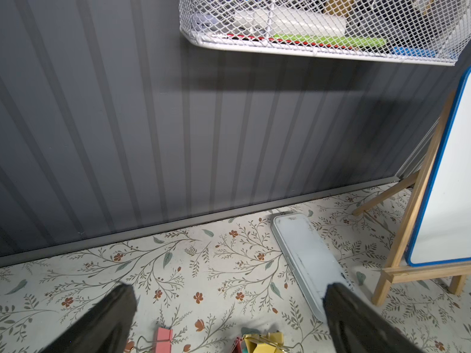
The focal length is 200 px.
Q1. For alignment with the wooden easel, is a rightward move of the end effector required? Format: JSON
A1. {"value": true}

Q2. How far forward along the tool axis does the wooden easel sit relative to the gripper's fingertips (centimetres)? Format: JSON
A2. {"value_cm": 16.6}

